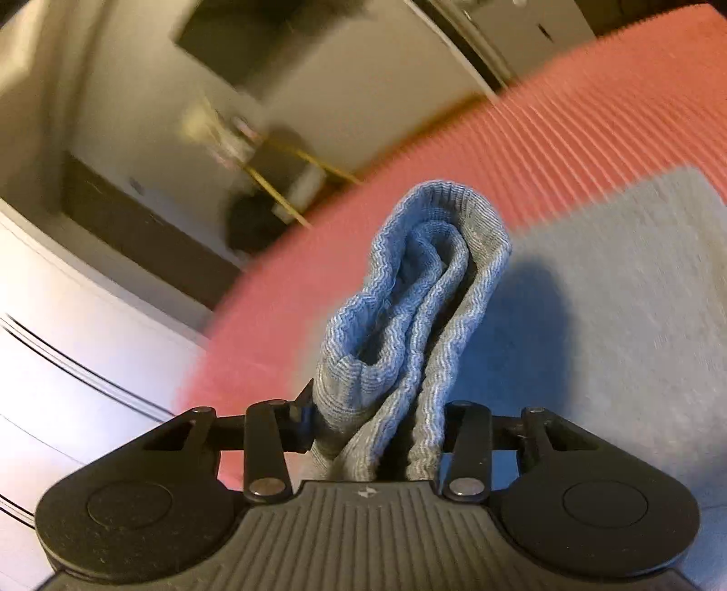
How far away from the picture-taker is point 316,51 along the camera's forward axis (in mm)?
1354

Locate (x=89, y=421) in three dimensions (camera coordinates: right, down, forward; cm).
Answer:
(-150.2, 58.0, 130.5)

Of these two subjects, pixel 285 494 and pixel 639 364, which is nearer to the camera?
pixel 285 494

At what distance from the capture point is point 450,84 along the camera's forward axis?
1.405 m

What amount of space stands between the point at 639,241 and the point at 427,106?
1756 mm

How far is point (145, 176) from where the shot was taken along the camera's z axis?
205.6 cm

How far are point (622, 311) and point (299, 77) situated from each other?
1916 millimetres

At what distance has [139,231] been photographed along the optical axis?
2.400m

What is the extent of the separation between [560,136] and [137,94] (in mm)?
2427

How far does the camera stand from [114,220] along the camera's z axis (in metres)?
2.317

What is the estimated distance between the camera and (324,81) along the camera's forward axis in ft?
4.921

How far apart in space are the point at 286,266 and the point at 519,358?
59.1 cm

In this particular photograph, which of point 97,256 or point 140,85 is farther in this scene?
point 97,256

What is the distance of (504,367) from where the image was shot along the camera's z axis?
0.190 meters

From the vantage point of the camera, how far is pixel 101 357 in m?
1.324

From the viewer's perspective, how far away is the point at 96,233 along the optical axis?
2417 millimetres

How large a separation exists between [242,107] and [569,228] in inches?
81.18

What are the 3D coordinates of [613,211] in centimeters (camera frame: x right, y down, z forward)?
(15.3, -6.4, 16.5)

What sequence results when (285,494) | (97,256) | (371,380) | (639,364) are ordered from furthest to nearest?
1. (97,256)
2. (639,364)
3. (371,380)
4. (285,494)

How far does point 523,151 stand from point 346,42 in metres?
1.558

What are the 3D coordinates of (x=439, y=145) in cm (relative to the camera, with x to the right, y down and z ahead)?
(10.7, -24.9, 45.6)

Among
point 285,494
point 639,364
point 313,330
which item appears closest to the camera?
point 285,494

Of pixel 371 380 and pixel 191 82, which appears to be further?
pixel 191 82
